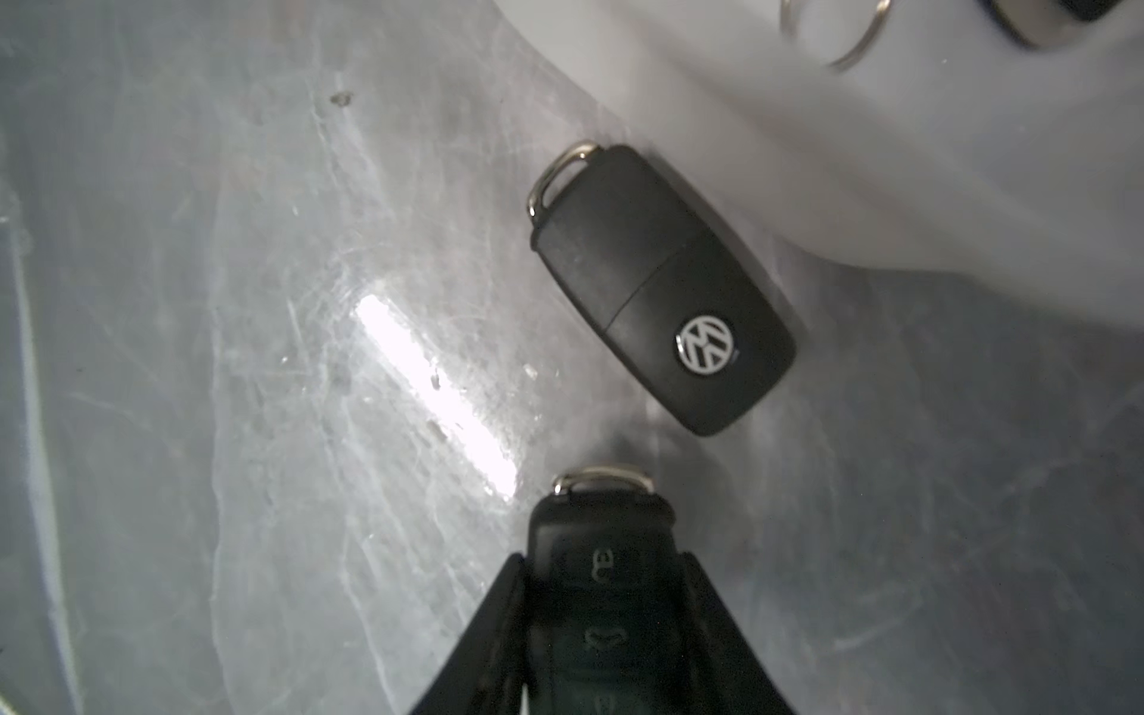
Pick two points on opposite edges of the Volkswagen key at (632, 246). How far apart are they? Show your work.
True size ≈ 7.1 cm
Endpoints: (556, 159), (763, 397)
Size in the image = √((763 − 556)² + (397 − 159)²) = 315 px
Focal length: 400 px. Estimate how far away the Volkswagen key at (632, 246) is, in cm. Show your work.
Depth = focal length × true size / size in the image = 400 × 7.1 / 315 = 9.0 cm
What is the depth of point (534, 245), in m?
0.091
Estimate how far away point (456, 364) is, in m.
0.104
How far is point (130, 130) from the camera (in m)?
0.100
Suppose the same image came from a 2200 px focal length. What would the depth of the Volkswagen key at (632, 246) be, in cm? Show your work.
Depth = focal length × true size / size in the image = 2200 × 7.1 / 315 = 49.6 cm
